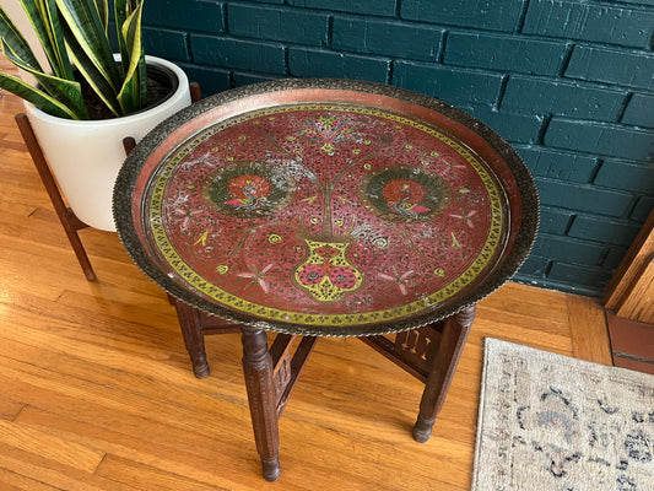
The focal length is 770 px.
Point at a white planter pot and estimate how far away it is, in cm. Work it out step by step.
Pixel: (98, 150)
Edge pixels: (59, 185), (182, 70)
Size in the image = √((182 - 59)² + (185 - 70)²) = 168 px
True size ≈ 28.5 cm
Depth = focal length · true size / size in the image = 770 · 28.5 / 168 = 130.6 cm
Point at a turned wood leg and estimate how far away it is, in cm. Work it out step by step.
Pixel: (261, 399)
Edge pixels: (250, 327), (273, 480)
Size in the image = √((273 - 250)² + (480 - 327)²) = 155 px
True size ≈ 22.1 cm
Depth = focal length · true size / size in the image = 770 · 22.1 / 155 = 109.8 cm
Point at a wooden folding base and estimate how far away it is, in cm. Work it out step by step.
Pixel: (285, 368)
Edge pixels: (194, 371), (457, 363)
Size in the image = √((457 - 194)² + (371 - 363)²) = 263 px
True size ≈ 40.5 cm
Depth = focal length · true size / size in the image = 770 · 40.5 / 263 = 118.6 cm
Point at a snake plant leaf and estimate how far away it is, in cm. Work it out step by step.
Pixel: (92, 75)
Edge pixels: (64, 26), (120, 114)
Size in the image = √((120 - 64)² + (114 - 26)²) = 104 px
True size ≈ 17.6 cm
Depth = focal length · true size / size in the image = 770 · 17.6 / 104 = 130.3 cm
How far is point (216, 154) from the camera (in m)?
1.187
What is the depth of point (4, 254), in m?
1.639
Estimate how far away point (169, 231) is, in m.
1.072
